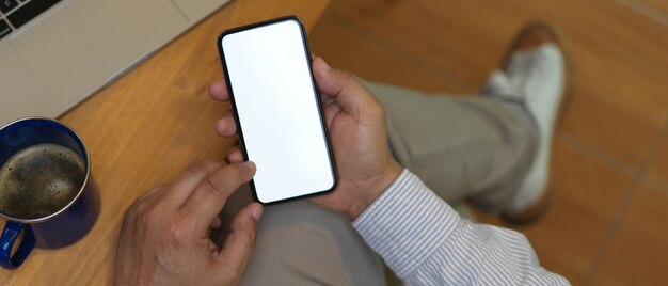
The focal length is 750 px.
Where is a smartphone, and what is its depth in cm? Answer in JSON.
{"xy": [277, 110], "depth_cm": 61.9}
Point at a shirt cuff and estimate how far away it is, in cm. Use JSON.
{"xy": [407, 223], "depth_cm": 65.8}
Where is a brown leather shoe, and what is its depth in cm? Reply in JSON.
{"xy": [540, 110], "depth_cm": 93.8}
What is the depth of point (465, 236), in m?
0.659
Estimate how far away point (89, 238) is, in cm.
60.2
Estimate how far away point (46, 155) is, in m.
0.573
